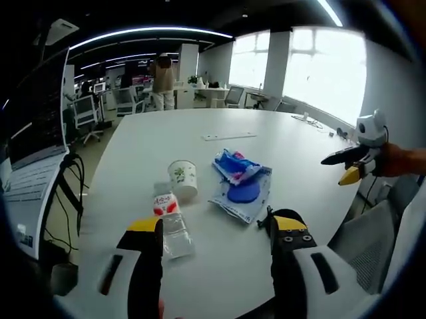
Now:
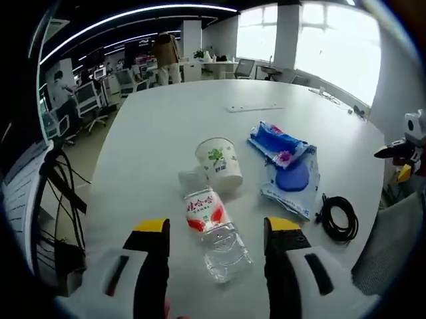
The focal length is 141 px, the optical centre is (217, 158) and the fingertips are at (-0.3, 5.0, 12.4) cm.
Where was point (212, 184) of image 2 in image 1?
[173, 191]
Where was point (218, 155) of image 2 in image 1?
[181, 172]
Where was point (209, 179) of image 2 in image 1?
[173, 188]
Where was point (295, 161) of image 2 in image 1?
[247, 179]
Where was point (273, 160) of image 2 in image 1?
[228, 179]
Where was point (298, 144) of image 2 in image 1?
[248, 166]
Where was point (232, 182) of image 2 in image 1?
[188, 191]
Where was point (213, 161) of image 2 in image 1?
[177, 176]
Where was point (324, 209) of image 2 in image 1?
[268, 217]
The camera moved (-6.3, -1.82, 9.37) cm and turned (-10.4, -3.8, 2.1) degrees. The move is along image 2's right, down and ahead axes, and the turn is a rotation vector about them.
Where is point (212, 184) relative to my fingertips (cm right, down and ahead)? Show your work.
In image 1: (173, 191)
Lens distortion: too large to triangulate
Estimated depth ≈ 20.5 cm
Right of the camera = (x − centre x) × depth / focal length = (212 − 217) × 20.5 / 141 = -0.7 cm
Down from the camera = (y − centre y) × depth / focal length = (184 − 158) × 20.5 / 141 = 3.8 cm
Offset = (right, down, depth) − fingertips = (-0.7, 3.8, 20.5) − (-0.3, 5.0, 12.4) = (-0.4, -1.2, 8.1) cm
Would closing now pinch that exact spot? no
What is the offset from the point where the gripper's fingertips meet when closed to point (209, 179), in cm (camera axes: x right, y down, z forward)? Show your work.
In image 1: (173, 188)
Lens distortion: too large to triangulate
Estimated depth ≈ 21.1 cm
Right of the camera ≈ -1.2 cm
Down from the camera ≈ 3.3 cm
Offset = (right, down, depth) − fingertips = (-1.2, 3.3, 21.1) − (-0.3, 5.0, 12.4) = (-0.9, -1.7, 8.7) cm
Would closing now pinch that exact spot? no
